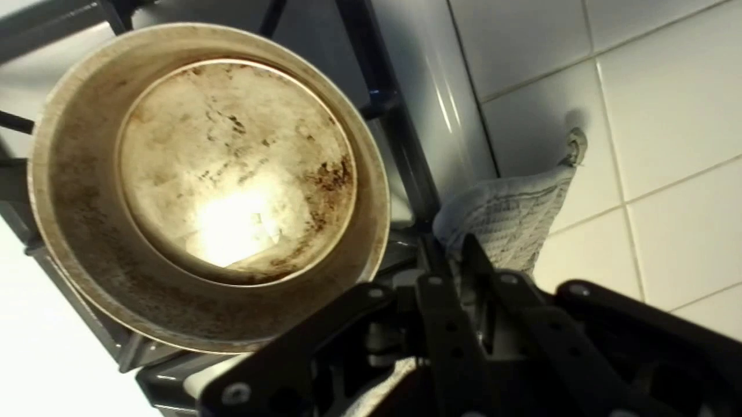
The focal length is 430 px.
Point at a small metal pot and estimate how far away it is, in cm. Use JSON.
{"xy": [210, 190], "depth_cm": 25.2}
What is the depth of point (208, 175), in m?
0.248
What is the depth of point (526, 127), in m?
0.289
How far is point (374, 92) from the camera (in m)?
0.273
